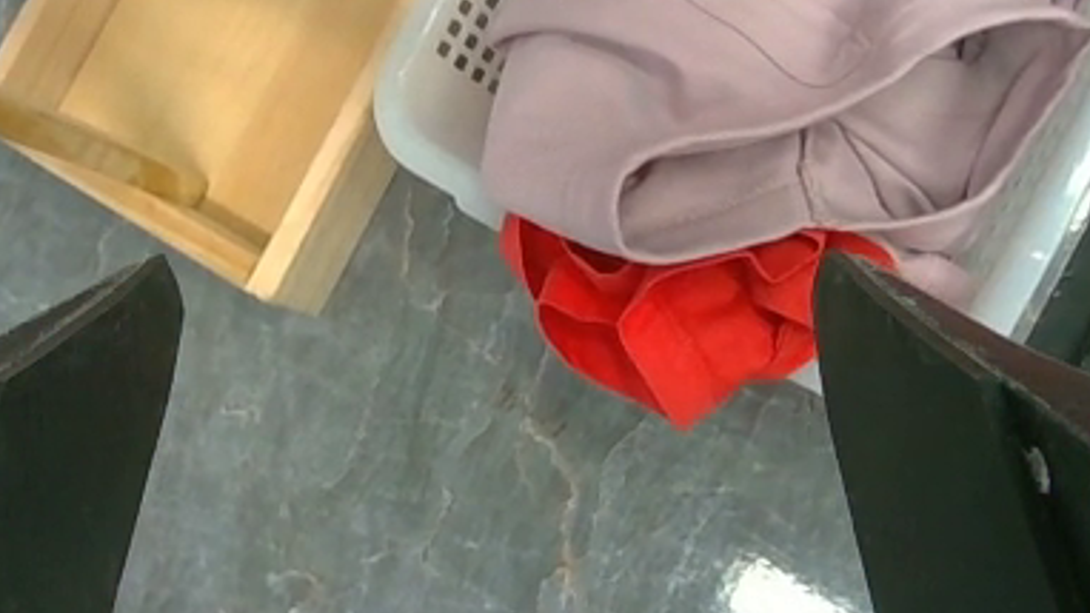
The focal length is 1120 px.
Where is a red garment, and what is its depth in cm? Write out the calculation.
Position in the image: (674, 337)
Edges: (689, 426), (697, 261)
Apparent size = √((697 - 689)² + (426 - 261)²) = 165 px
Physical size ≈ 5.6 cm
Depth = focal length · physical size / apparent size = 1120 · 5.6 / 165 = 38.0 cm
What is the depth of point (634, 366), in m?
0.400
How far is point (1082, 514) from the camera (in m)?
0.079
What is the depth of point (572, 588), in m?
0.500
